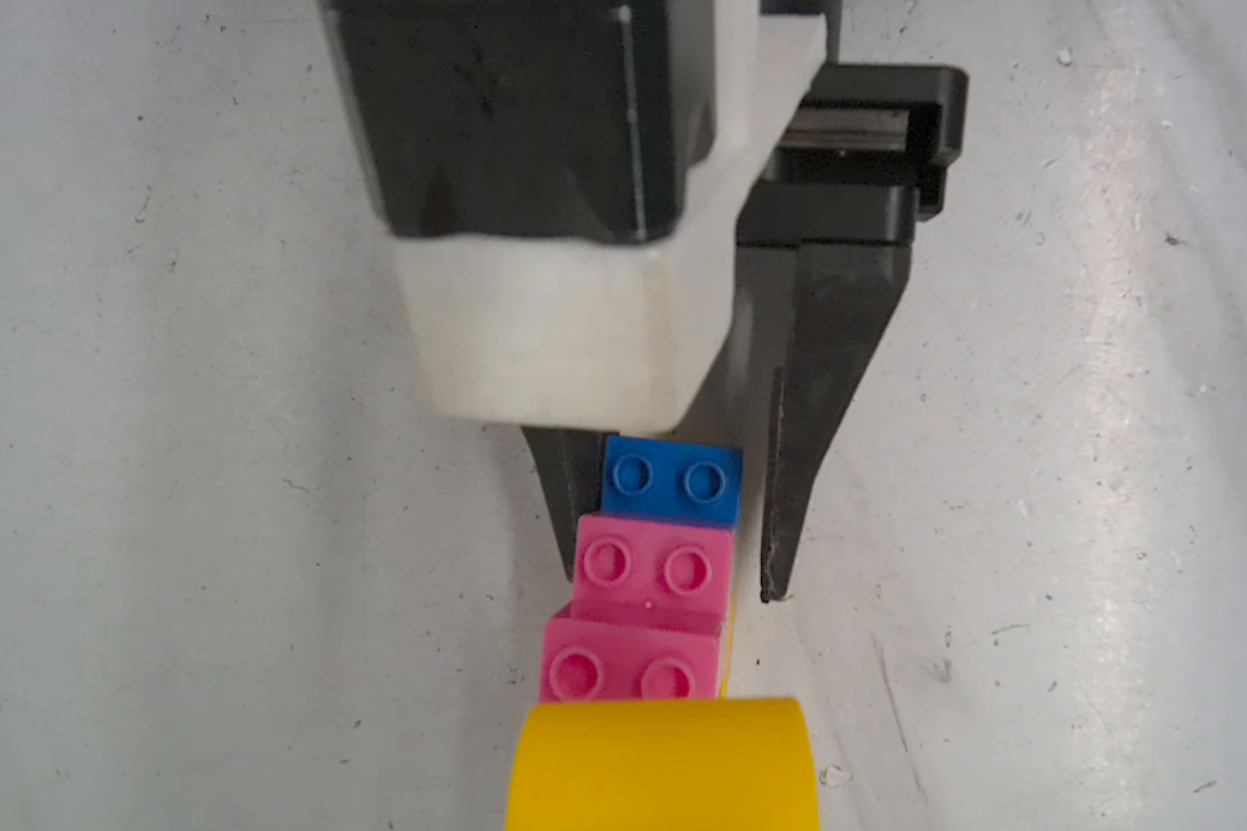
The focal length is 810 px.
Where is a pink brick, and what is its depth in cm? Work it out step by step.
Pixel: (617, 653)
Edge pixels: (543, 652), (720, 652)
Apparent size = 720 − 543 = 177 px
Physical size ≈ 3.3 cm
Distance = focal length × physical size ÷ apparent size = 810 × 3.3 ÷ 177 = 15.1 cm
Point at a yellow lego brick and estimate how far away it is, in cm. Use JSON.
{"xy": [665, 814], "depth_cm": 8.2}
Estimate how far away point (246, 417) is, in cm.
22.8
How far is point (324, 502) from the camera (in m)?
0.225
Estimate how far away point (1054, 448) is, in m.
0.208
